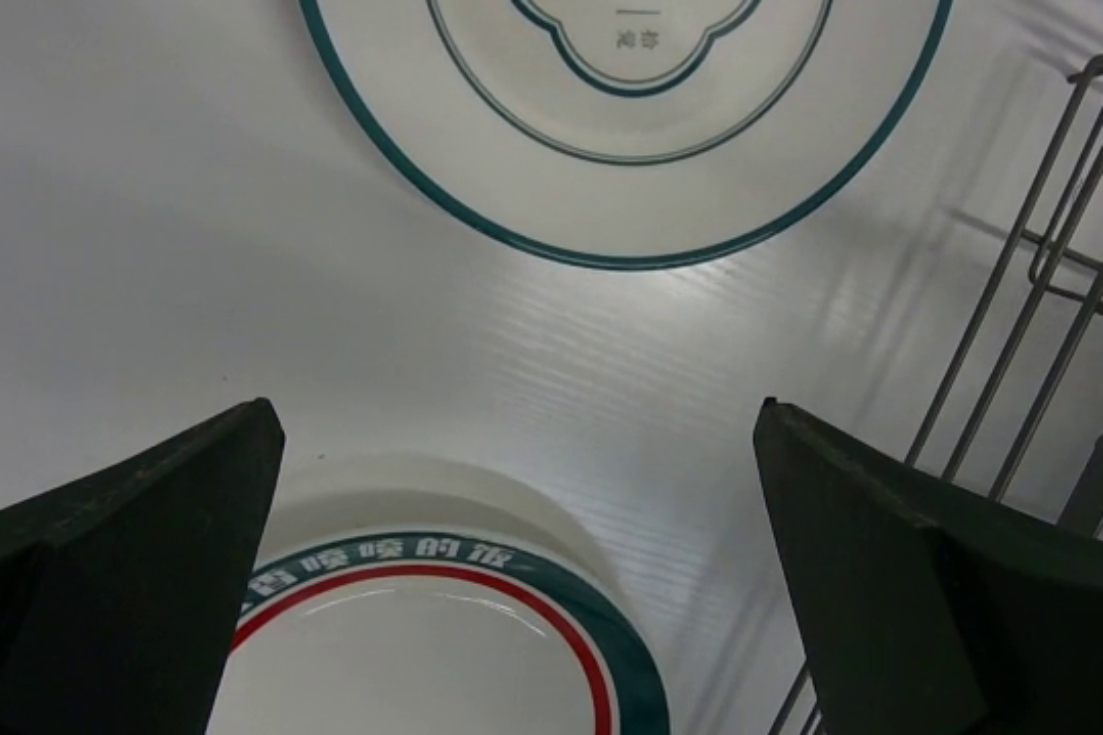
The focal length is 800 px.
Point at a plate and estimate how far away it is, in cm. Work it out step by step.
Pixel: (631, 44)
Edge pixels: (318, 46), (936, 46)
Size in pixels = 936 - 318 = 618 px
Real size ≈ 18.9 cm
Depth = focal length × real size / size in pixels = 800 × 18.9 / 618 = 24.5 cm
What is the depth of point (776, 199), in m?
0.256
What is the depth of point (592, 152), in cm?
25.1
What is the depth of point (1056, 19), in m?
0.277
